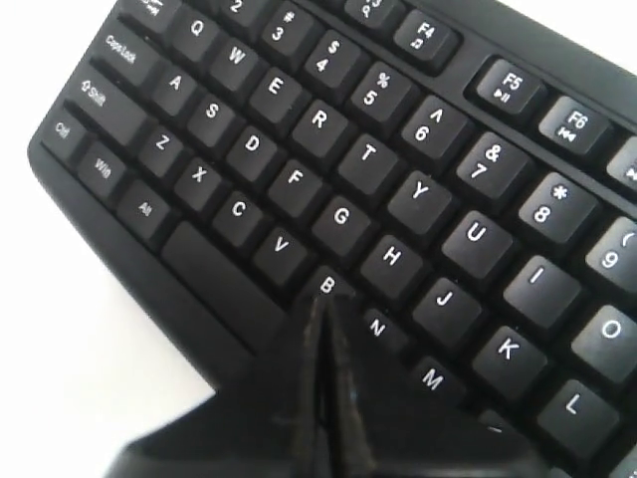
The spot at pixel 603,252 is 1.8 cm above the table.
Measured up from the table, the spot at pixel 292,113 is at 1.6 cm.
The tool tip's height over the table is 4.0 cm.
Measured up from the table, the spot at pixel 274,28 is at 1.5 cm.
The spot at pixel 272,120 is 1.6 cm above the table.
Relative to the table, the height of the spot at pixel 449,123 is 1.6 cm.
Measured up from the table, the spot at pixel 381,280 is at 1.7 cm.
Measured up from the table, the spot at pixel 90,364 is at 0.0 cm.
